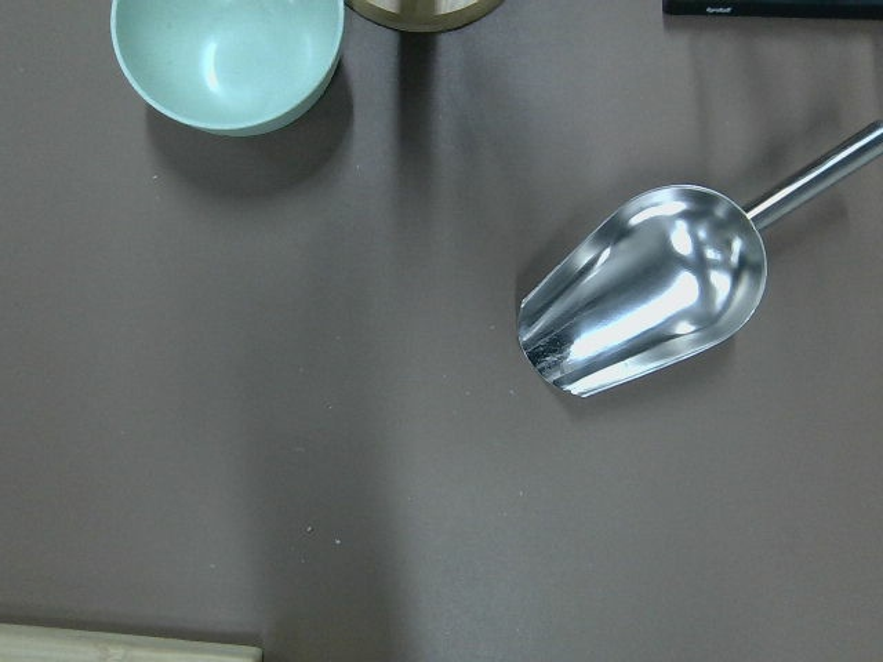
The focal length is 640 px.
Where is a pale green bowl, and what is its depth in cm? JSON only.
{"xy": [231, 68], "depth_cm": 40.8}
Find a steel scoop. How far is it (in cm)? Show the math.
Location: (667, 279)
Endpoints: (682, 186), (739, 327)
Size in the image = √((739 - 682)² + (327 - 186)²) = 152 px
True size ≈ 8.7 cm
Distance from the camera = focal length × true size / size in the image = 640 × 8.7 / 152 = 36.6 cm
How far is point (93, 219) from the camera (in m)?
0.410
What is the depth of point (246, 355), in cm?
40.3
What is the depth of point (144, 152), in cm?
41.3
